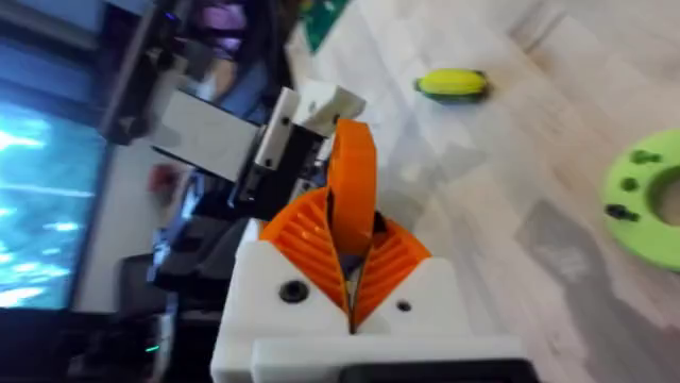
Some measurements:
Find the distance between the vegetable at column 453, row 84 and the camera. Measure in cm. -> I'd say 41 centimeters.
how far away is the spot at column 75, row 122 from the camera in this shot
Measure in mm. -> 3003 millimeters, roughly.
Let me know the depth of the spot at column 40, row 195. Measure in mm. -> I'd estimate 2607 millimeters.
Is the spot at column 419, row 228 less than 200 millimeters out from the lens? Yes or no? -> no
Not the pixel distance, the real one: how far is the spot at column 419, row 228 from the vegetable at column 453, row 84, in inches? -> The distance is about 6 inches.
